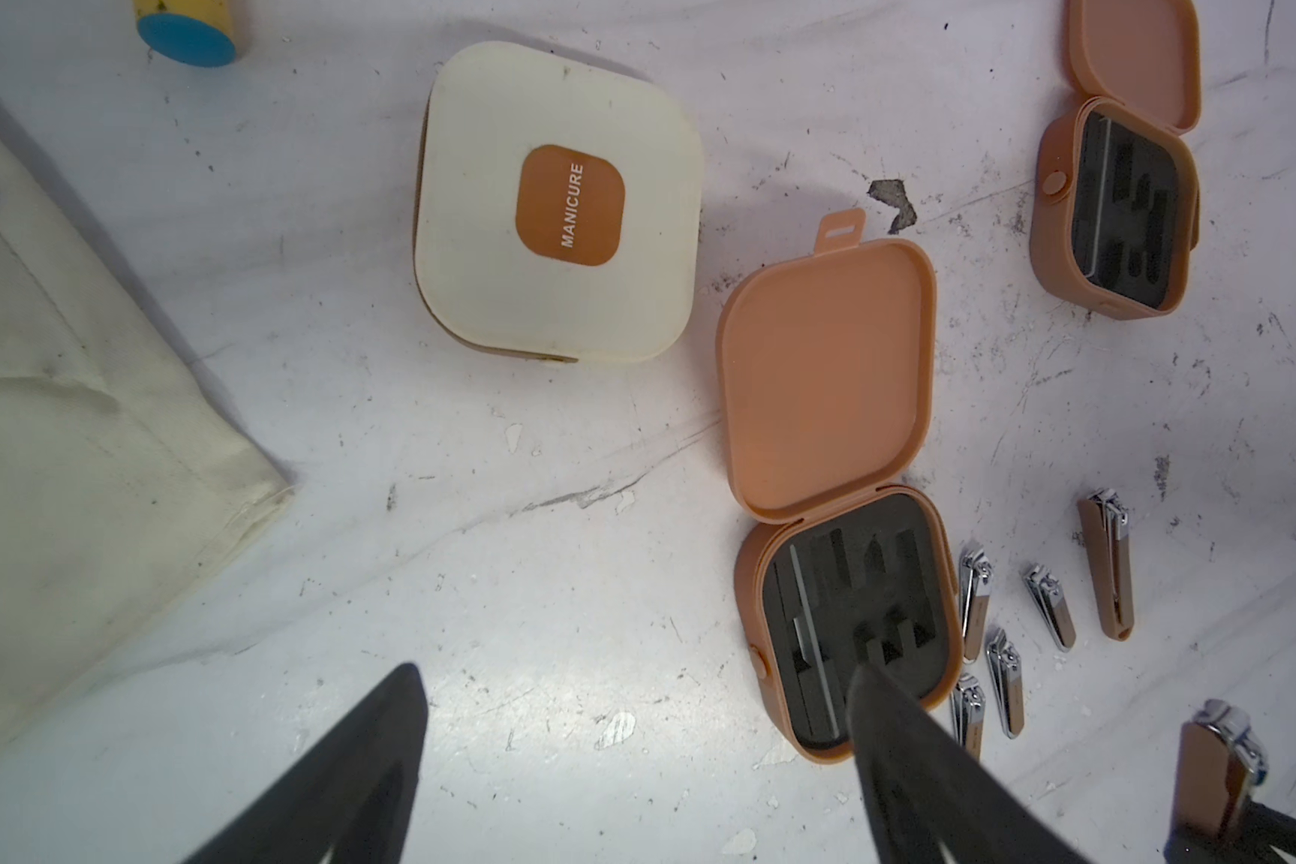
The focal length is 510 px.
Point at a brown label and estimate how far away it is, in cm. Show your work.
Location: (573, 190)
Opposite edges: (561, 260), (579, 152)
Size in the image = sqrt((579 - 561)^2 + (260 - 152)^2) = 109 px
Physical size: about 4.0 cm
Distance = focal length * physical size / size in the image = 510 * 4.0 / 109 = 18.7 cm
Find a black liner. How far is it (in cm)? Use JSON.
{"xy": [868, 555], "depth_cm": 24.7}
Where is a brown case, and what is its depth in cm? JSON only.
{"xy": [1133, 43], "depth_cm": 31.4}
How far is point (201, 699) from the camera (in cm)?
18.1
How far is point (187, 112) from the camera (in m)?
0.183
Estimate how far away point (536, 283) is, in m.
0.190
